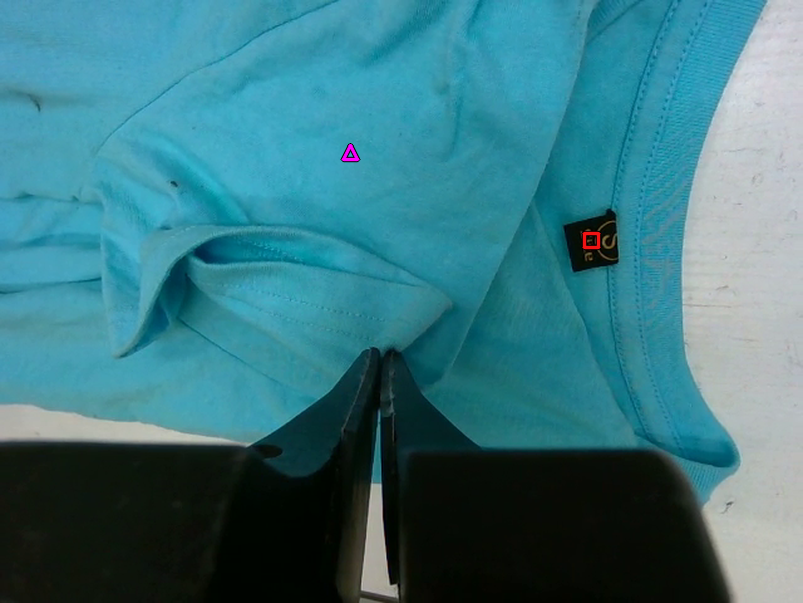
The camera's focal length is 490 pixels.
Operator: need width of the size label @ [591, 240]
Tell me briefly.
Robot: The size label @ [591, 240] measures 0.6 inches across.
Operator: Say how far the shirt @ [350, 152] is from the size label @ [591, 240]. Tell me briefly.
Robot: The direct distance between the shirt @ [350, 152] and the size label @ [591, 240] works out to 3.3 inches.
